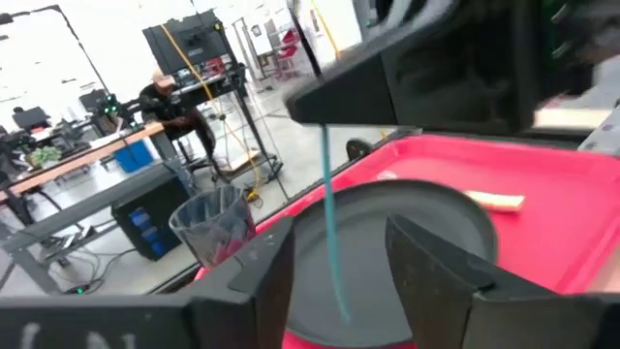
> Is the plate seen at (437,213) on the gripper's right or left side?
Looks like right.
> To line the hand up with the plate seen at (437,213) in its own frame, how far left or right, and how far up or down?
It's 134 mm to the right and 109 mm down in the gripper's frame.
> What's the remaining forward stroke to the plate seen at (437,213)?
That'd be 232 mm.
